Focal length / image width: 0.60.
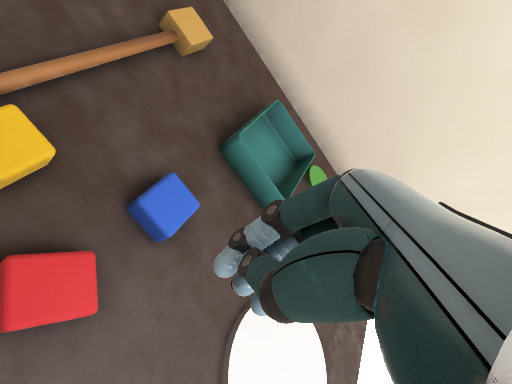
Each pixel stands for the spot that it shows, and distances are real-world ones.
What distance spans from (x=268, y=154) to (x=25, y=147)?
0.353 meters

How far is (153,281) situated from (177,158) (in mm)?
152

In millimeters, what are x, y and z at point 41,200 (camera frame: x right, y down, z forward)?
(-182, 7, 267)

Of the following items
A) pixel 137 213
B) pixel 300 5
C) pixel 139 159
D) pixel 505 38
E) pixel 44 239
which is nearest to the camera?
pixel 44 239

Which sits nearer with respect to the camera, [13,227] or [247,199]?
[13,227]

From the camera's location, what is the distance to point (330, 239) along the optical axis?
85mm

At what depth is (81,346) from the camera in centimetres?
25.2

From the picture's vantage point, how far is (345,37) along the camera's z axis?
58.2 centimetres

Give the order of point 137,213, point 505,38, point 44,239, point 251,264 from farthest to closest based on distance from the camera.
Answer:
point 505,38, point 137,213, point 44,239, point 251,264

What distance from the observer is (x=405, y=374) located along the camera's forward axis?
6.1 cm

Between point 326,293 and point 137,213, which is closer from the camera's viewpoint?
point 326,293

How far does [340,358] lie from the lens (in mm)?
488

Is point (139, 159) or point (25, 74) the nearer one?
point (25, 74)

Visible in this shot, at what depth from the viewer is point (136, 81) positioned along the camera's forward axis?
385 mm

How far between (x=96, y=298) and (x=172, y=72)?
31.4 centimetres

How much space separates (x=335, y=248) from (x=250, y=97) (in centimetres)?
51.2

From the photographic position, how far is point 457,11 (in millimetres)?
499

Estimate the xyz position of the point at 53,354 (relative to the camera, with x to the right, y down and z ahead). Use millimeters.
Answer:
(-153, 123, 237)

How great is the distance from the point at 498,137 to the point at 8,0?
28.91 inches

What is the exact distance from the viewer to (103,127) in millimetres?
332

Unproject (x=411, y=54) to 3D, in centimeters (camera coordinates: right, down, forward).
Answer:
(27.5, -24.3, 55.4)

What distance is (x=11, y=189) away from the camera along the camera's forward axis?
0.254 meters

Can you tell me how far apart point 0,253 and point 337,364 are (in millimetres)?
454
